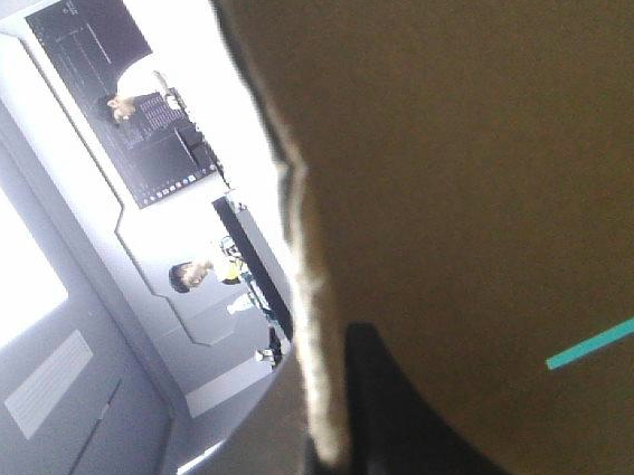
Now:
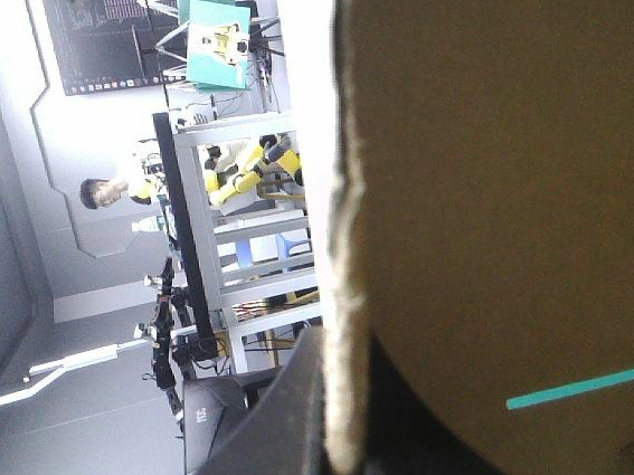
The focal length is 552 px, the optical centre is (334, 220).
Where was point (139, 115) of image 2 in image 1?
[207, 204]
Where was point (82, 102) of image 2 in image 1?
[155, 210]
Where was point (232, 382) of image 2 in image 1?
hidden
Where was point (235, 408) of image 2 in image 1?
hidden
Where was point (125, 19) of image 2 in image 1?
[169, 124]
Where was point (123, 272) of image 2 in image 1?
[237, 352]
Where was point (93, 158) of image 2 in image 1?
[179, 256]
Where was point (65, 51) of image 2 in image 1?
[127, 171]
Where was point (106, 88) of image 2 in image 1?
[172, 190]
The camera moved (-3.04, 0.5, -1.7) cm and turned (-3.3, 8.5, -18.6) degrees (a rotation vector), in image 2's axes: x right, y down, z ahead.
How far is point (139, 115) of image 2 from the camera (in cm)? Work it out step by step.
Same point in image 1: (207, 204)
Lens distortion: small
With the camera's turn undone = (207, 204) rotated by (3.3, -8.5, 18.6) degrees = (135, 116)
Parallax in x = 135 - 139 = -4 px, too small to triangulate
Depth by eye ~ 408.2 cm
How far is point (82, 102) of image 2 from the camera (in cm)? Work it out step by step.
Same point in image 1: (155, 210)
Lens distortion: small
With the camera's turn undone = (155, 210) rotated by (3.3, -8.5, 18.6) degrees = (78, 103)
Parallax in x = 78 - 82 = -4 px, too small to triangulate
Depth by eye ~ 399.2 cm
